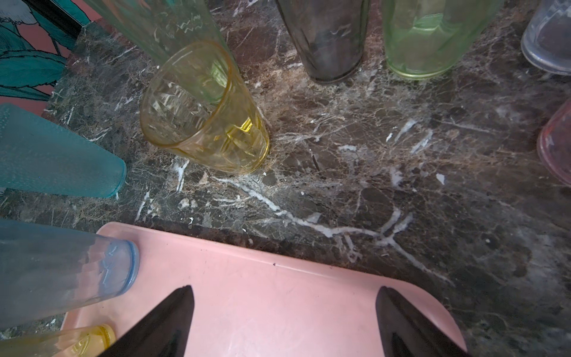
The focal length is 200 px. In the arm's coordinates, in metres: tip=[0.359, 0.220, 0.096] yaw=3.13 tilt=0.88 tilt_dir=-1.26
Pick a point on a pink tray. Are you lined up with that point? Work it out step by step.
Pink tray: pixel (276, 305)
Where the gripper would land, going straight down: (316, 284)
Gap right in the image: about -0.035 m
Gap up in the image: about -0.016 m
Image right, in the arm's axes = (cos(yaw), sin(yaw)) = (cos(3.13), sin(3.13)) = (-1.000, 0.012)
Image up, in the arm's axes = (-sin(yaw), cos(yaw)) = (-0.012, -1.000)
Move = gap right * image right + gap up * image up = -0.035 * (-1.000, 0.012) + (-0.016) * (-0.012, -1.000) = (0.035, 0.016) m
Goal = tip + move = (0.359, 0.220) + (0.035, 0.016) = (0.394, 0.236) m
Distance to move = sqrt(0.035^2 + 0.016^2) = 0.038 m
Lined up (within 0.02 m)? 0.038 >= 0.02, so no
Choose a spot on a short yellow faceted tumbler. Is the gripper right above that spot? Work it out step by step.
Short yellow faceted tumbler: pixel (183, 114)
Where the gripper would land, going straight down: (316, 284)
Gap right in the image: about -0.100 m
Gap up in the image: about 0.136 m
Image right, in the arm's axes = (cos(yaw), sin(yaw)) = (cos(3.13), sin(3.13)) = (-1.000, 0.012)
Image up, in the arm's axes = (-sin(yaw), cos(yaw)) = (-0.012, -1.000)
Move = gap right * image right + gap up * image up = -0.100 * (-1.000, 0.012) + 0.136 * (-0.012, -1.000) = (0.098, -0.137) m
Goal = tip + move = (0.359, 0.220) + (0.098, -0.137) = (0.457, 0.083) m
Distance to move = sqrt(0.098^2 + (-0.137)^2) = 0.168 m
Lined up (within 0.02 m)? 0.168 >= 0.02, so no
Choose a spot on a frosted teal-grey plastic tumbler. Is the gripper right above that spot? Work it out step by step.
Frosted teal-grey plastic tumbler: pixel (50, 161)
Where the gripper would land, going straight down: (316, 284)
Gap right in the image: about -0.262 m
Gap up in the image: about 0.114 m
Image right, in the arm's axes = (cos(yaw), sin(yaw)) = (cos(3.13), sin(3.13)) = (-1.000, 0.012)
Image up, in the arm's axes = (-sin(yaw), cos(yaw)) = (-0.012, -1.000)
Move = gap right * image right + gap up * image up = -0.262 * (-1.000, 0.012) + 0.114 * (-0.012, -1.000) = (0.261, -0.117) m
Goal = tip + move = (0.359, 0.220) + (0.261, -0.117) = (0.620, 0.103) m
Distance to move = sqrt(0.261^2 + (-0.117)^2) = 0.286 m
Lined up (within 0.02 m)? 0.286 >= 0.02, so no
